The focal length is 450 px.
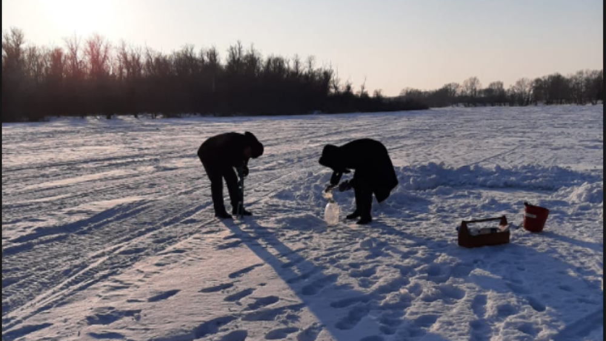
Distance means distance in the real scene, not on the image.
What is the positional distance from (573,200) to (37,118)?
38.3m

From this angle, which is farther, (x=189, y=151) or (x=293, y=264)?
(x=189, y=151)

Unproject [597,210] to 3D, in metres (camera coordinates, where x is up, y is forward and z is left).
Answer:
(-0.63, 7.09, -4.60)

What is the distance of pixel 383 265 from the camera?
502 cm

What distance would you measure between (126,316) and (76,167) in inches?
376

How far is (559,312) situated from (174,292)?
3.44m

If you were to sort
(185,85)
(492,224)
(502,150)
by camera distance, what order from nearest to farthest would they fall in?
(492,224) < (502,150) < (185,85)

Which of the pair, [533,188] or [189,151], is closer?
[533,188]

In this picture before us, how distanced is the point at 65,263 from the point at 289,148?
12.0 metres

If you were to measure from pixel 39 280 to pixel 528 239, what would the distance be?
18.8 feet

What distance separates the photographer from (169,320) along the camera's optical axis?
378 cm

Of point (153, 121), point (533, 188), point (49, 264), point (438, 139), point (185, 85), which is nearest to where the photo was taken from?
point (49, 264)

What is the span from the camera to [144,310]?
155 inches

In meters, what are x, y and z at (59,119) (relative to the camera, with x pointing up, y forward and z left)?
(4.31, 38.12, 20.46)

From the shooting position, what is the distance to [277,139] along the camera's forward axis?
20641 mm

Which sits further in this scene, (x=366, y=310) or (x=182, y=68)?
(x=182, y=68)

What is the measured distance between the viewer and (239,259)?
5.23 m

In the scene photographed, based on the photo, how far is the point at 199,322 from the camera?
373 centimetres

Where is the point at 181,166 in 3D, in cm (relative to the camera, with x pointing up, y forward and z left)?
(11, 1244, 333)

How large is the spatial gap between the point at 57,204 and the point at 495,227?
7.03 m

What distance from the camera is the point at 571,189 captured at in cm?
841

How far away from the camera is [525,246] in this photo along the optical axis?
5.58 m

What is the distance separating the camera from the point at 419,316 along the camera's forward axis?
3824 millimetres
